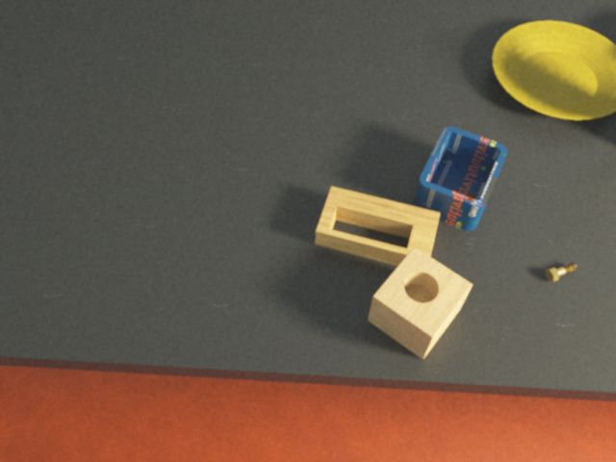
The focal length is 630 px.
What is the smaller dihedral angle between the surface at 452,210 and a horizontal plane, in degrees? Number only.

90

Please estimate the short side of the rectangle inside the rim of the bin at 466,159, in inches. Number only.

2.2

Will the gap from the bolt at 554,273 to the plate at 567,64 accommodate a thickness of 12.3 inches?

No

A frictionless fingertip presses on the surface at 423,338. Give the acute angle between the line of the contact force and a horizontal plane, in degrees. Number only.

1

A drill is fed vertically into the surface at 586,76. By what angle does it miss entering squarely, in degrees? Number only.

0

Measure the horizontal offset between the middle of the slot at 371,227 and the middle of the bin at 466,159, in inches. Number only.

4.6

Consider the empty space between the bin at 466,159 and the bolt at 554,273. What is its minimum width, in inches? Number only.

3.2

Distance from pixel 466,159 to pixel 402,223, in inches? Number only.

4.9

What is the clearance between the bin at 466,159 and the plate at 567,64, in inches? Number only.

3.6

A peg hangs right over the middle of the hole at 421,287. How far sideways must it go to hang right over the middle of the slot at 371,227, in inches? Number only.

3.5

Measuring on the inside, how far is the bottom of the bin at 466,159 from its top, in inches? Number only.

1.5

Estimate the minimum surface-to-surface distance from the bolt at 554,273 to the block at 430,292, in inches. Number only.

3.9

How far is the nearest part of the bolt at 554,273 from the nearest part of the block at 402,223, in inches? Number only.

4.6

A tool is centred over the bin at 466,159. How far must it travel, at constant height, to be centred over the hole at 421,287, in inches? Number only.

6.2

